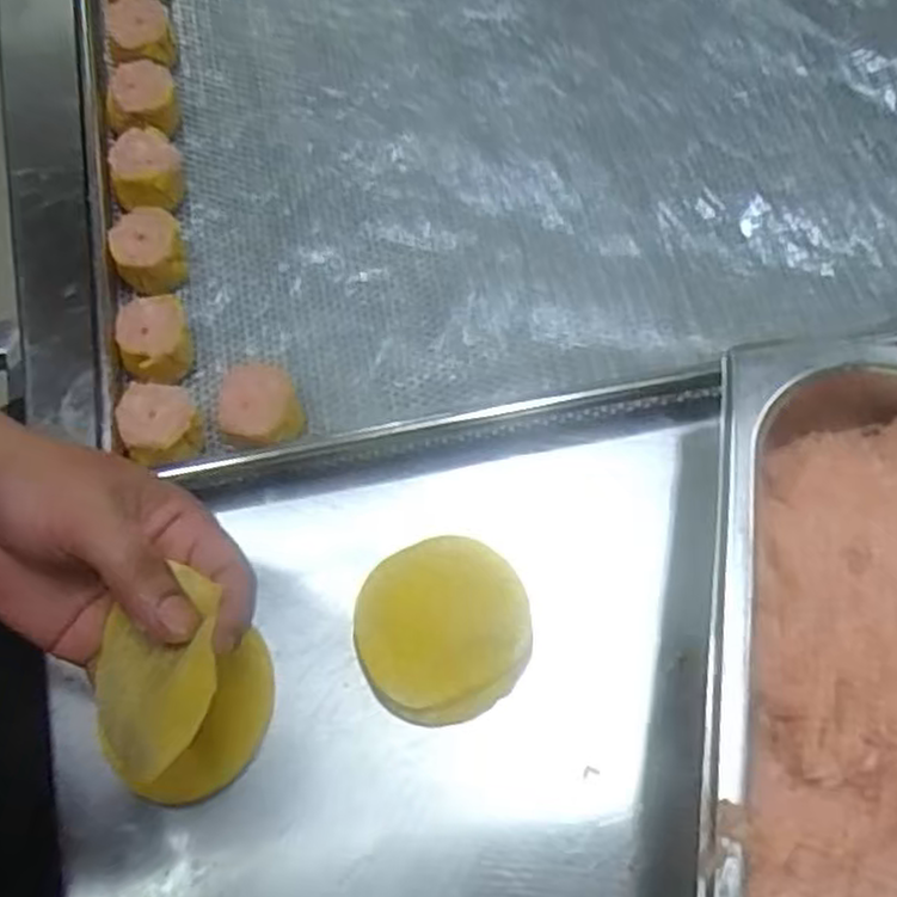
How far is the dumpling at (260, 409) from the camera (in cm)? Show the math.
Opposite edges: (215, 411), (303, 411)
True size ≈ 4.3 cm
Apparent size = 303 - 215 = 88 px
Focal length ≈ 880 px
Distance = focal length × true size / apparent size = 880 × 4.3 / 88 = 43.0 cm
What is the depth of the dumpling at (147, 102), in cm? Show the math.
Opposite edges: (142, 59), (142, 127)
True size ≈ 3.8 cm
Apparent size = 127 - 59 = 68 px
Distance = focal length × true size / apparent size = 880 × 3.8 / 68 = 49.2 cm
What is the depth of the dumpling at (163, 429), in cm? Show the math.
Opposite edges: (114, 426), (203, 426)
True size ≈ 4.3 cm
Apparent size = 203 - 114 = 89 px
Distance = focal length × true size / apparent size = 880 × 4.3 / 89 = 42.5 cm
